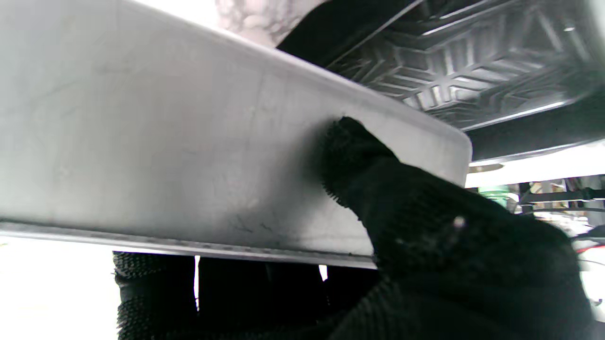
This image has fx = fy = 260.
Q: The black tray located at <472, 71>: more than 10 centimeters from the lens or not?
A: Yes
